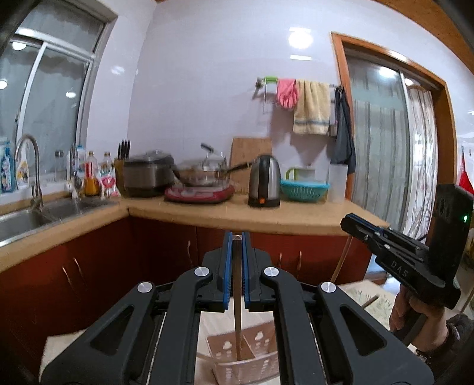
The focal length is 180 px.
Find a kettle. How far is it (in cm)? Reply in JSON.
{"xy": [264, 183], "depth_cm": 75.0}
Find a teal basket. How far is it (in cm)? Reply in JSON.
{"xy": [302, 191], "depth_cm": 86.5}
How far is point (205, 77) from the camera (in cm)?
113.6
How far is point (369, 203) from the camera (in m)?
1.26
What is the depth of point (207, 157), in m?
0.82
